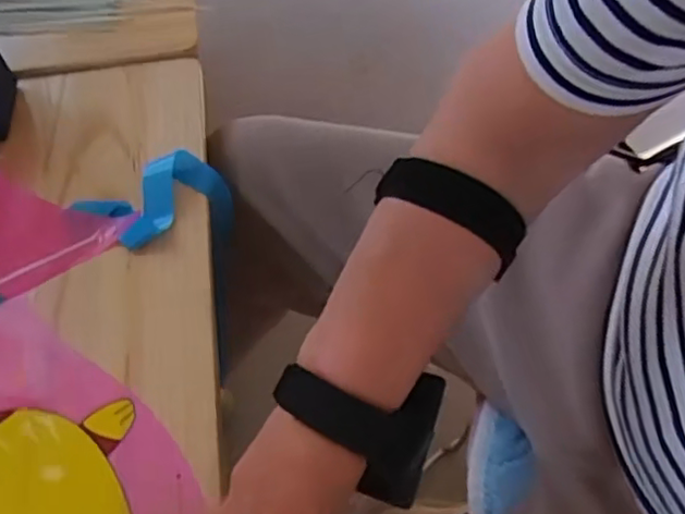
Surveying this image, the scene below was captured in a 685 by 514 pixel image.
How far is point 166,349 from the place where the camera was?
457mm

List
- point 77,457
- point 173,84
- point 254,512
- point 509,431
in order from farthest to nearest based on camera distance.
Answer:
point 173,84 → point 509,431 → point 77,457 → point 254,512

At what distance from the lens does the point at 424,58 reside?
1.484 meters

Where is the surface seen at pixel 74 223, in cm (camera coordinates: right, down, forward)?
(-19.8, -2.5, 49.2)

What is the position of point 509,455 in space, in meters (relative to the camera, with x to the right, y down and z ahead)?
(0.110, 0.135, 0.493)

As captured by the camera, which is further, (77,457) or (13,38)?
(13,38)

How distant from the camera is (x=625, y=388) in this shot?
38.0cm

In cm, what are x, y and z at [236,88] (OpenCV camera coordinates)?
(-20.5, -32.3, 132.8)

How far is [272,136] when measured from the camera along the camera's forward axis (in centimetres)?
57.1

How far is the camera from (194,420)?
43.3 centimetres

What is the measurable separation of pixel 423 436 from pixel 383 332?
65 millimetres

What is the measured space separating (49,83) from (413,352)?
1.421ft

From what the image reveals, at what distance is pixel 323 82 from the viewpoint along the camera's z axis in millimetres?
1415

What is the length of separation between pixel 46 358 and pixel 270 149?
9.59 inches

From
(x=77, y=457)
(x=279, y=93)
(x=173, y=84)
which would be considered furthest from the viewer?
(x=279, y=93)

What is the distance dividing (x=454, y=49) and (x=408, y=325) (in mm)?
1266

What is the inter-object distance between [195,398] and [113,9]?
0.383 meters

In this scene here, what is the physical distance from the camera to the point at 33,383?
0.432 meters

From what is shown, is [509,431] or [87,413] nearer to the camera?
[87,413]

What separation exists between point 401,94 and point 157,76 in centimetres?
98.7

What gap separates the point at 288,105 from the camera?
1.412 metres

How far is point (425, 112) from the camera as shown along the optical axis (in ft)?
5.062
